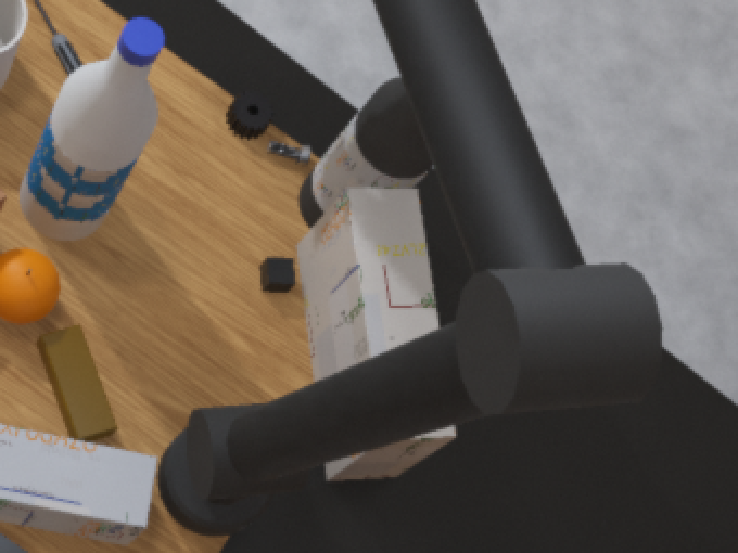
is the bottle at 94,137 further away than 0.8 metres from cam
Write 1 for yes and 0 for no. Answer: 1
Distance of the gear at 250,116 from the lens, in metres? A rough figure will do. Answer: 1.5 metres, roughly.
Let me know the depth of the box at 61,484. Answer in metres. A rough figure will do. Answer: Somewhere near 1.3 metres.
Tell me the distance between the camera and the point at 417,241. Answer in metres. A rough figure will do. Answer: About 1.4 metres from the camera.
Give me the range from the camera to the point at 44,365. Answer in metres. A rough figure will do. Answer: 1.4 metres, roughly.
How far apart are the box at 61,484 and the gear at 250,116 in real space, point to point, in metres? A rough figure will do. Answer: Just about 0.4 metres.
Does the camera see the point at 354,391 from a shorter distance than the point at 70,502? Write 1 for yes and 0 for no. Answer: 1
